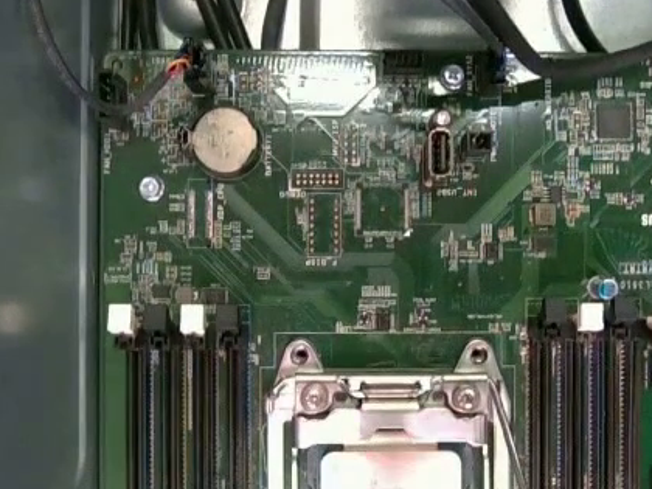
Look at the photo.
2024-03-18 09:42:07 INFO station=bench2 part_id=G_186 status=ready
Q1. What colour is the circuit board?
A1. The circuit board is green.

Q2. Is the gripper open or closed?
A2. No gripper can be seen in this photo, so I can't tell whether it is open or closed.

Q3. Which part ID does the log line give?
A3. G_186

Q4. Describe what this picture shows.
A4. It shows a computer motherboard from above, with a metal processor socket at the bottom, memory slots on both sides of it, a round coin battery near the top left and black cables along the top.

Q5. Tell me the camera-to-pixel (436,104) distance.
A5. Approx. 196 mm

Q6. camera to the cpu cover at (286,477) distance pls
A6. Approx. 188 mm

